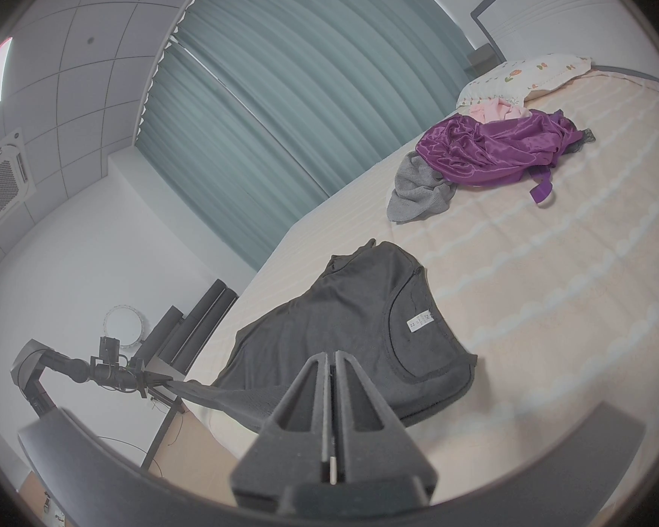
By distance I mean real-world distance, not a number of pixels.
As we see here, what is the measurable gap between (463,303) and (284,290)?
523 mm

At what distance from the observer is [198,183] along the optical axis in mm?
1990

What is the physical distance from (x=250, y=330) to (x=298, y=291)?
0.203 meters

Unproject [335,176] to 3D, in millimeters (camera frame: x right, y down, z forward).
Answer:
(58, -757, 1616)

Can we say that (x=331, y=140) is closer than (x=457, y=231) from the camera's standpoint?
No

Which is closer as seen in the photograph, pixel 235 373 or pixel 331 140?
pixel 235 373

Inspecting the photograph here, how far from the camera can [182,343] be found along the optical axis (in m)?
1.711

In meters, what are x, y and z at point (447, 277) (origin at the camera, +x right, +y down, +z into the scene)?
(0.162, 0.021, 0.244)

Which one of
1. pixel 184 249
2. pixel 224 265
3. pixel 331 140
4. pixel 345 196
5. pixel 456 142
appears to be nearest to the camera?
pixel 456 142

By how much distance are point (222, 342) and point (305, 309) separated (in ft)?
1.655

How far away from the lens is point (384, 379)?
0.197m

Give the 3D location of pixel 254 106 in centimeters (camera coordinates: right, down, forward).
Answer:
(-64.9, -135.4, 132.4)

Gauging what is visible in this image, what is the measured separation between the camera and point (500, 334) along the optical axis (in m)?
0.147

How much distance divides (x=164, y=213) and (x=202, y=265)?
847 millimetres

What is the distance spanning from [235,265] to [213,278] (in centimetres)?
38.1

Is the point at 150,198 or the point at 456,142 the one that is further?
the point at 150,198

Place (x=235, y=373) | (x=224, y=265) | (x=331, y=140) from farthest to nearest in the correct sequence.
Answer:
(x=224, y=265)
(x=331, y=140)
(x=235, y=373)

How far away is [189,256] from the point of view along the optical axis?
2109mm

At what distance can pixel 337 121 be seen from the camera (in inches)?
51.52

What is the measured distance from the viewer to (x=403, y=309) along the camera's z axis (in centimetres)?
25.8

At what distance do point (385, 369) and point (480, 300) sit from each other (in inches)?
5.29

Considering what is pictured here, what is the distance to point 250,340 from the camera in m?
0.523

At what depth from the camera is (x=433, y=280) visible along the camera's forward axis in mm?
259
